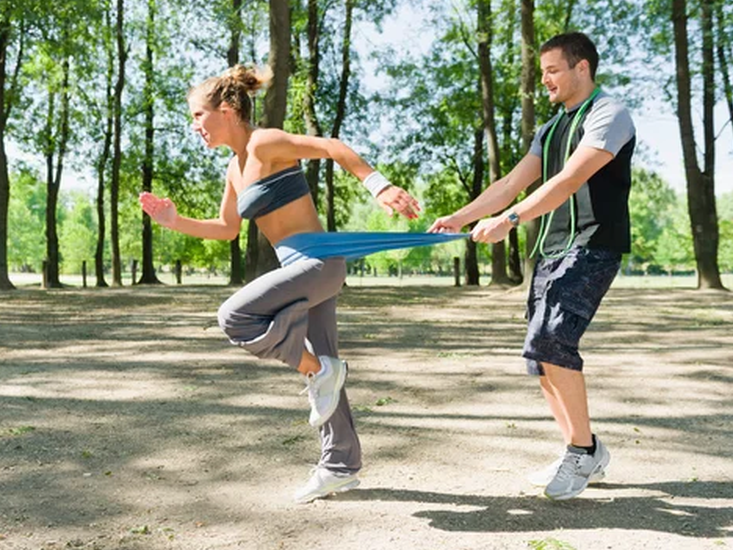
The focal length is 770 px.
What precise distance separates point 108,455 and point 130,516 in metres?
1.22

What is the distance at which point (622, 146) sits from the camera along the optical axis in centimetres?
360

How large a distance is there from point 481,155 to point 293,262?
31009mm

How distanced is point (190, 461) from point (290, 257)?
1609 millimetres

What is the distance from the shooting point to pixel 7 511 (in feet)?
11.8

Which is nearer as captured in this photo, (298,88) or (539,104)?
(298,88)

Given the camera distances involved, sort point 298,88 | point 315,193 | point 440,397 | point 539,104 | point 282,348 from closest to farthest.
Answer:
point 282,348 → point 440,397 → point 298,88 → point 315,193 → point 539,104

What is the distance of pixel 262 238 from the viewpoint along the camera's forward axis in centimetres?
1065

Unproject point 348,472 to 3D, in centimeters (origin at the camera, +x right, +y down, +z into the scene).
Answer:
(-9, 99, 384)

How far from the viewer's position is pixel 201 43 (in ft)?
96.2

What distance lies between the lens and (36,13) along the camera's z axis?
15.2 m

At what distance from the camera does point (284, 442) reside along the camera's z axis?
503 cm

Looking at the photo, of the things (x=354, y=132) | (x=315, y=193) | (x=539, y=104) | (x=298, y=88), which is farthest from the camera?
(x=354, y=132)

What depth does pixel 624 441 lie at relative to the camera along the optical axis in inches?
201

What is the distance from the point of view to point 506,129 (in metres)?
33.6

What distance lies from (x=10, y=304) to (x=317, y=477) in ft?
51.1

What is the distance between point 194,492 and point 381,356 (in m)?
5.28

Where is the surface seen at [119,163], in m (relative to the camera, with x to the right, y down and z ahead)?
(-10.01, -4.52, 30.68)

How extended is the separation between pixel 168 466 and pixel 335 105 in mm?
29403

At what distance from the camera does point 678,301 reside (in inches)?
719

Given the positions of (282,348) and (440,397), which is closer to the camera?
(282,348)

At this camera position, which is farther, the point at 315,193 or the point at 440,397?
the point at 315,193

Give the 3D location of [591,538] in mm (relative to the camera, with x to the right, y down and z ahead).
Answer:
(947, 1111, 3262)
